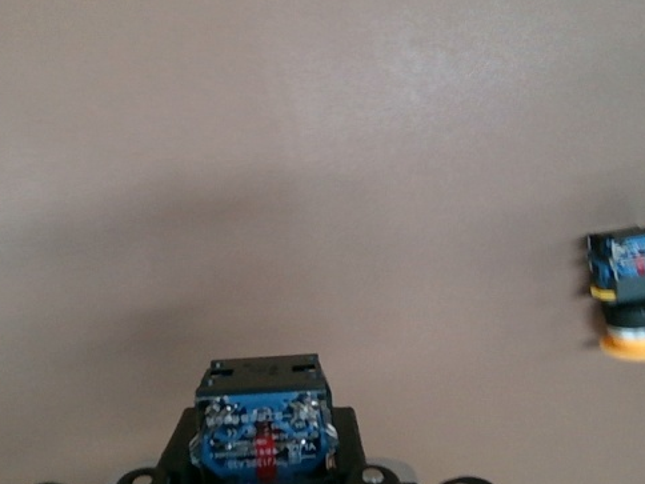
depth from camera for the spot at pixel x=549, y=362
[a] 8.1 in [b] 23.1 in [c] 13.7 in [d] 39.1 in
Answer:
c
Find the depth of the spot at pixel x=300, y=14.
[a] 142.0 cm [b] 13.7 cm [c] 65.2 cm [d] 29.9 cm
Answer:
d
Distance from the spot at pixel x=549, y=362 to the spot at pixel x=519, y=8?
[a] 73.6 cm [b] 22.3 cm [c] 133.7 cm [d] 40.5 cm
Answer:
b
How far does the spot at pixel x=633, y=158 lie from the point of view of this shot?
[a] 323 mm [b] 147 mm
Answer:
a
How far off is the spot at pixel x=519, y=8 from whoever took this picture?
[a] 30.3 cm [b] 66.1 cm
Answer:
a
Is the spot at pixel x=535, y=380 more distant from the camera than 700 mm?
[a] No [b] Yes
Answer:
a
